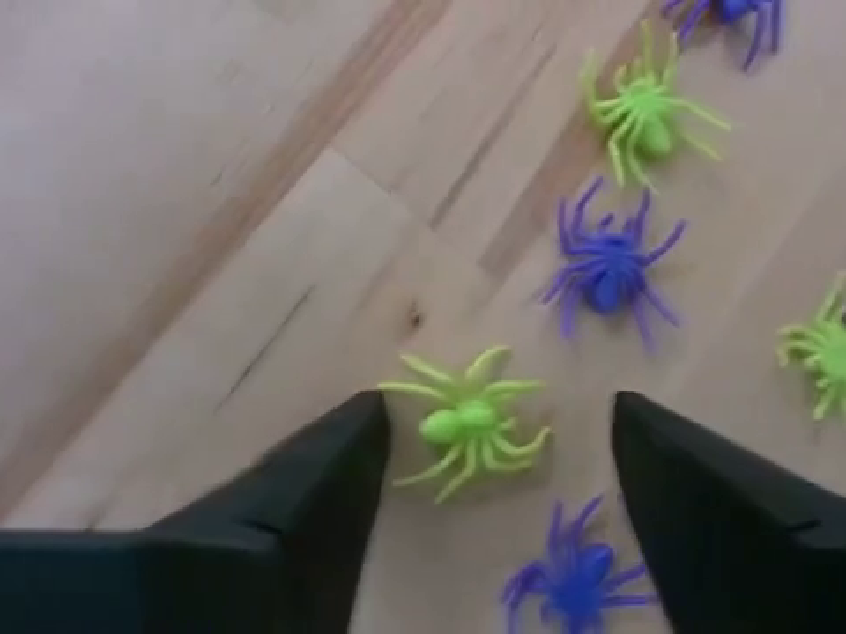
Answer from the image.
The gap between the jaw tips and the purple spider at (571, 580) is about 3.6 centimeters.
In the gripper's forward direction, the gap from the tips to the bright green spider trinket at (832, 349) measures 1.9 centimeters.
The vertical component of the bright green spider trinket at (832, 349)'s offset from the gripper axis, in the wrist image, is 0.7 centimeters up.
